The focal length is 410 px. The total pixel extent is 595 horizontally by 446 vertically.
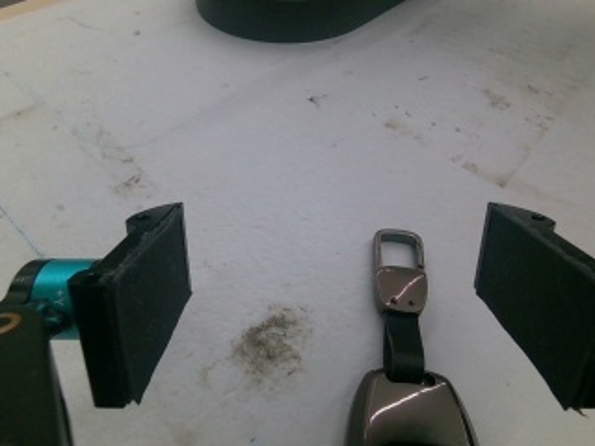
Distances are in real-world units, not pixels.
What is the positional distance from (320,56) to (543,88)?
152 mm

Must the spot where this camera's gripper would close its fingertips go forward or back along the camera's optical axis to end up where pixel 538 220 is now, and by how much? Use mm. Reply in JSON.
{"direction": "back", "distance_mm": 21}

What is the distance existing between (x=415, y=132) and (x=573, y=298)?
17.6cm

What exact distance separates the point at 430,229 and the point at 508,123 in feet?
0.34

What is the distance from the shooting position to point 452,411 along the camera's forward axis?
12.3 centimetres

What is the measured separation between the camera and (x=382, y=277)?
16.5cm

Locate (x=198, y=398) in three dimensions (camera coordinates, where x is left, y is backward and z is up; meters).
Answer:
(0.035, -0.141, -0.062)

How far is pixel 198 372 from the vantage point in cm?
14.7

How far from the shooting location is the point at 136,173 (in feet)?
0.69

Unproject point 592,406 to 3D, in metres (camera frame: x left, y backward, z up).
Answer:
(-0.054, -0.073, -0.033)

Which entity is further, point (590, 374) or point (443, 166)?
point (443, 166)

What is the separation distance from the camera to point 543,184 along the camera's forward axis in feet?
0.69

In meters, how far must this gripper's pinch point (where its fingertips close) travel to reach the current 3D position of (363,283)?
0.06

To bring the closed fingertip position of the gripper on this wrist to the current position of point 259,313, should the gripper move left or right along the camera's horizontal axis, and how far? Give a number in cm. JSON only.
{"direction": "left", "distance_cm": 2.5}

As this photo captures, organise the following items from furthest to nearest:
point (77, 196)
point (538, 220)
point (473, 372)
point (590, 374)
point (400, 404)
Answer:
point (77, 196), point (473, 372), point (400, 404), point (538, 220), point (590, 374)

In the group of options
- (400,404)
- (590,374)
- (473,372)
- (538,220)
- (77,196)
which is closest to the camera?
(590,374)

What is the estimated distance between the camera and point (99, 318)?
6.8 centimetres

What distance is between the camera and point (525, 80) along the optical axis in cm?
27.3

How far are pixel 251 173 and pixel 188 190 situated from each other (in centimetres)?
3.3

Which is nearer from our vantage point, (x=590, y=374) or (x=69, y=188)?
(x=590, y=374)

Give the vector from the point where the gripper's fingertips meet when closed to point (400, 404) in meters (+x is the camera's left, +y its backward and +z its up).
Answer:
(-0.022, -0.012, -0.049)

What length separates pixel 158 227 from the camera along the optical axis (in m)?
0.09

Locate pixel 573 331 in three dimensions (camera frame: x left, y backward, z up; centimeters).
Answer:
(-5.1, -7.4, -2.0)

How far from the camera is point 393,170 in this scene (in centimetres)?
21.5

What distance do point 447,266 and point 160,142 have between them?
0.537ft

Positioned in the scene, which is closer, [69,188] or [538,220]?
[538,220]

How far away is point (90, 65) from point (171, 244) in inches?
9.48
